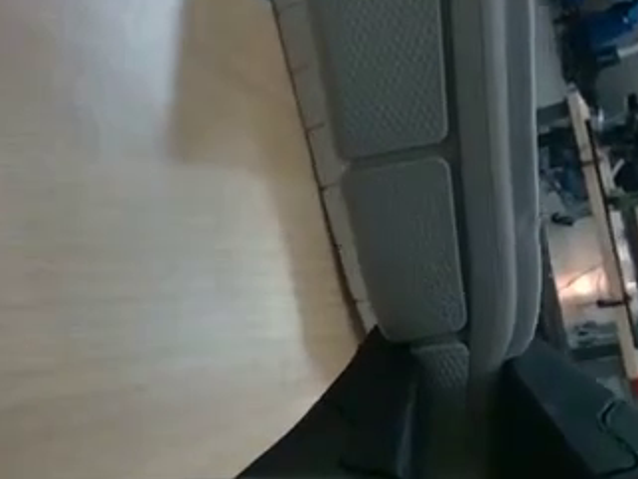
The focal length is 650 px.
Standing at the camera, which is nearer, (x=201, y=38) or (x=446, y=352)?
(x=446, y=352)

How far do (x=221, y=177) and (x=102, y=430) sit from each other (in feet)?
0.31

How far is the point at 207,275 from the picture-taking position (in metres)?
0.21

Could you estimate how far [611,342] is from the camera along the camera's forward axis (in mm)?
2785

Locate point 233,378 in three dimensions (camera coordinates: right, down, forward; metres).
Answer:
(-0.027, 0.045, 0.214)

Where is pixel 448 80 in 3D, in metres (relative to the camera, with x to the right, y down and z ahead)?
(0.016, -0.020, 0.080)

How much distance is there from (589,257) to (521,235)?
2991mm

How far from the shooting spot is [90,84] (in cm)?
18.8

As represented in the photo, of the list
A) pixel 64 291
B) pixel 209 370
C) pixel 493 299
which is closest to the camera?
pixel 493 299

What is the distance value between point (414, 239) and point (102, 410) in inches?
4.54

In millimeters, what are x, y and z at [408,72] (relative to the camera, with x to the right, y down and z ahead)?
(11, -21, 81)

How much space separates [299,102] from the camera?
0.28 metres

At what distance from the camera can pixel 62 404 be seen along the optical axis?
162 millimetres

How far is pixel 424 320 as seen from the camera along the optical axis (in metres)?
0.09

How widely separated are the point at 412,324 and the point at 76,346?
0.11 meters

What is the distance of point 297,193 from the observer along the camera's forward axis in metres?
0.27

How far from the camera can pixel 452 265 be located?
3.41 inches

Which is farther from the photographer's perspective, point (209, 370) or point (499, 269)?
point (209, 370)

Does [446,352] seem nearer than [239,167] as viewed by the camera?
Yes

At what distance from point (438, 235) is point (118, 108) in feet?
0.45

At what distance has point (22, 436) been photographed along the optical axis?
0.15 m

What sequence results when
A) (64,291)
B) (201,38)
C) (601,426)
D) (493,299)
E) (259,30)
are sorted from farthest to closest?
(259,30), (201,38), (64,291), (493,299), (601,426)

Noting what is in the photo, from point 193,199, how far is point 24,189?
0.06 m
